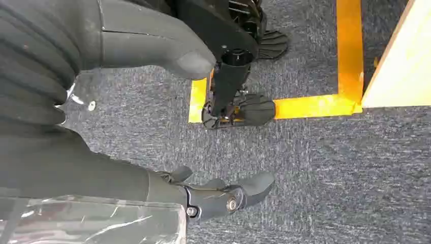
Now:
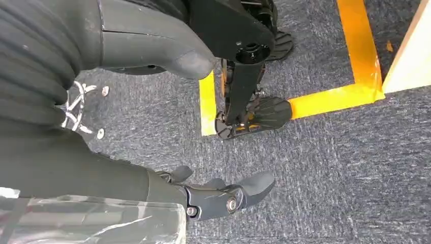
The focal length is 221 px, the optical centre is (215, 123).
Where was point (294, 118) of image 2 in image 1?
[276, 118]
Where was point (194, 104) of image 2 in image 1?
[185, 90]
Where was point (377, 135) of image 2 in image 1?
[348, 146]
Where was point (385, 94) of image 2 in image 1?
[363, 109]
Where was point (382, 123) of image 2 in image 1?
[355, 135]
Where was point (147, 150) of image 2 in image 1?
[135, 128]
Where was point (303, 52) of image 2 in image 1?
[295, 55]
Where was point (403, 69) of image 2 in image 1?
[378, 89]
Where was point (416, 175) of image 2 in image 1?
[374, 187]
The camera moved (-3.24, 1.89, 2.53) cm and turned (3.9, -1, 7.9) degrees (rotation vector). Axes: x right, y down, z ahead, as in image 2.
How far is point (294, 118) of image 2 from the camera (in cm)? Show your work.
Match in image 1: (276, 118)
Lens distortion: small
With the camera's turn undone = (276, 118) rotated by (-3.9, 1, -7.9) degrees = (280, 124)
Shift in x = 280 - 294 = -14 px
Pixels from centre = 280 - 215 = 65 px
Depth = (focal length * move right - pixels from centre * move ahead) / shift = (221 * (-3.24) - 65 * 2.53) / (-14) = (-716.04 - 164.45) / (-14) = -880.49 / (-14) = 62.9 cm
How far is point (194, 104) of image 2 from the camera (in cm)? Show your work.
Match in image 1: (185, 90)
Lens distortion: small
With the camera's turn undone = (185, 90) rotated by (-3.9, 1, -7.9) degrees = (186, 109)
Shift in x = 186 - 194 = -8 px, too small to triangulate
Depth by eye: about 81.4 cm
